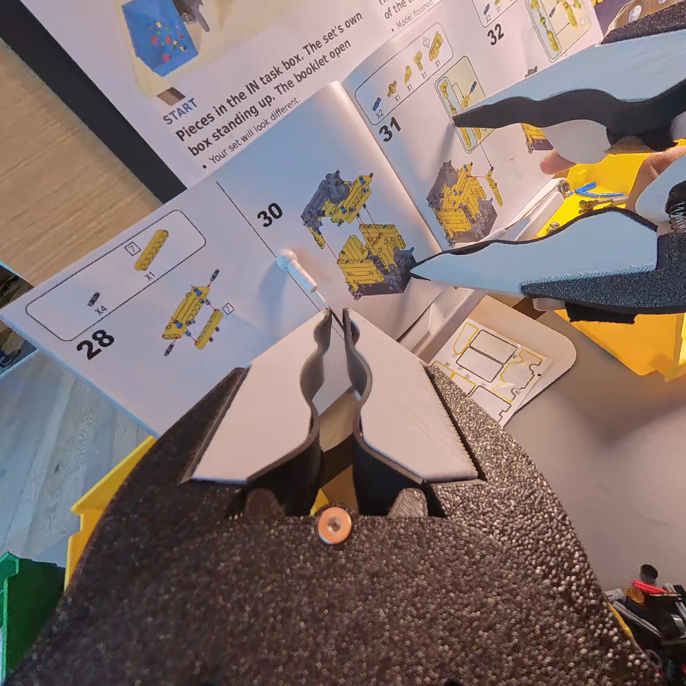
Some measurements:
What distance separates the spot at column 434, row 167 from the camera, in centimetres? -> ~16.7 centimetres.
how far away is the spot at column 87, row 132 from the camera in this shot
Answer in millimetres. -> ~119 millimetres.
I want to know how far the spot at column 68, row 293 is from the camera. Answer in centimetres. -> ~11.6 centimetres.
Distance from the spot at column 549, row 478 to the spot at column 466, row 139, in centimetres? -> ~26.7 centimetres.
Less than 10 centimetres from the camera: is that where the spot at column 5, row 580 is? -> No.
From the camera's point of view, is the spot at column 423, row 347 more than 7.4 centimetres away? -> Yes.
